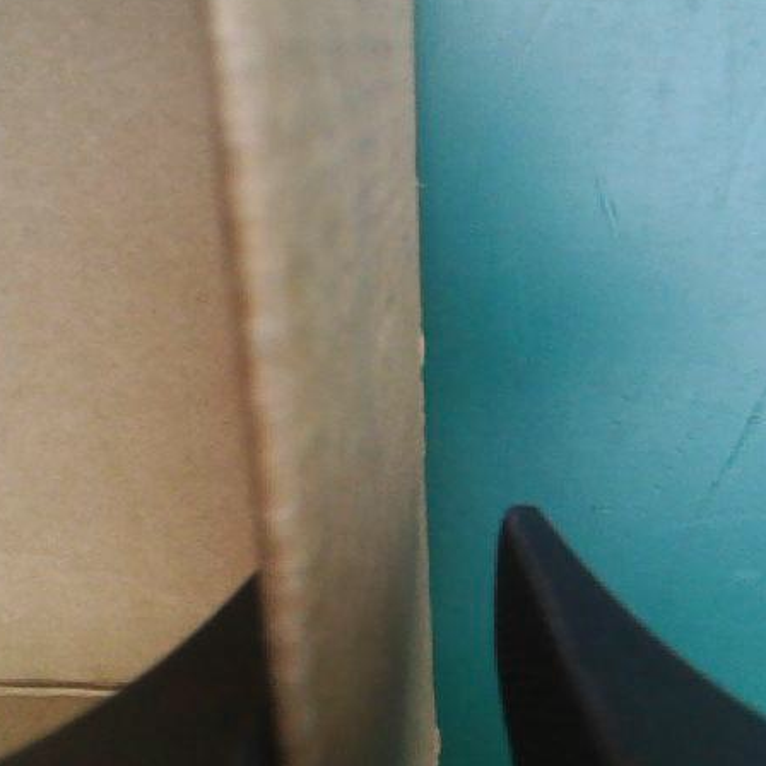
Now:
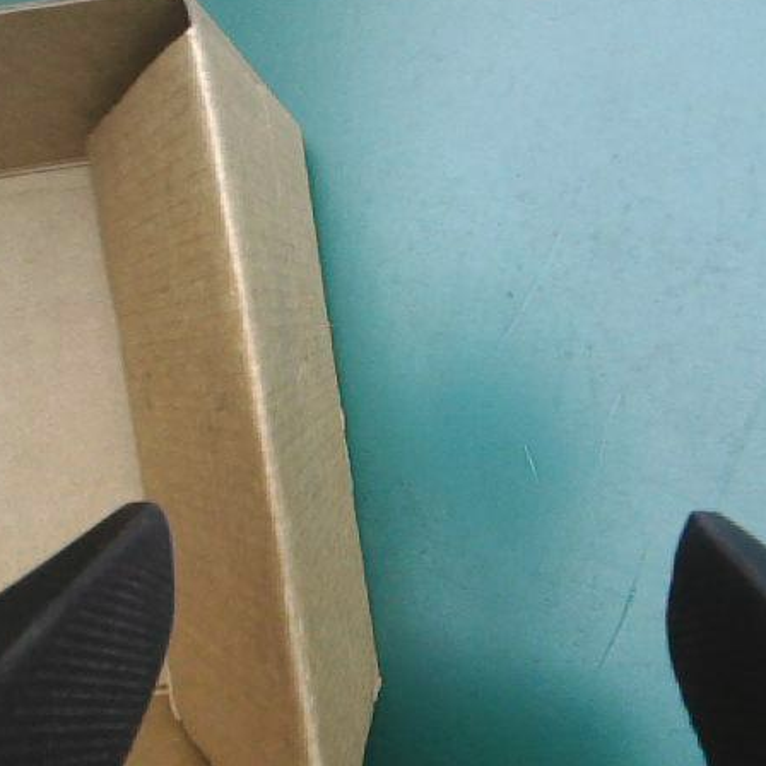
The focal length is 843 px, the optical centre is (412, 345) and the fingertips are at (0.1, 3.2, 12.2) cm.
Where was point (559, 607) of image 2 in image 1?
[640, 436]
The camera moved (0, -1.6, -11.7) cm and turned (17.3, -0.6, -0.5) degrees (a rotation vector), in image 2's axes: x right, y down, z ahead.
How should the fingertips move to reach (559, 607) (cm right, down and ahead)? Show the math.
Same point in image 1: (640, 436)
Lens distortion: small
Without the rotation = (640, 436) rotated by (-17.3, 0.6, 0.5) degrees = (667, 714)
Parallax in x = 667 - 559 = 108 px
Pixels from centre = 667 - 412 = 255 px
Depth = (focal length · move right - pixels from centre · move ahead) / parallax = (843 · 0 - 255 · (-11.7)) / 108 = (0 - (-2983.5)) / 108 = 2983.5 / 108 = 27.6 cm
Right of the camera = (x - centre x) · depth / focal length = (559 - 412) · 27.6 / 843 = 4.8 cm
Down from the camera = (y - centre y) · depth / focal length = (607 - 345) · 27.6 / 843 = 8.6 cm
From the fingertips = (right, down, depth) - fingertips = (4.8, 8.6, 27.6) - (0.1, 3.2, 12.2) = (4.7, 5.4, 15.4) cm
Between the fingers? no
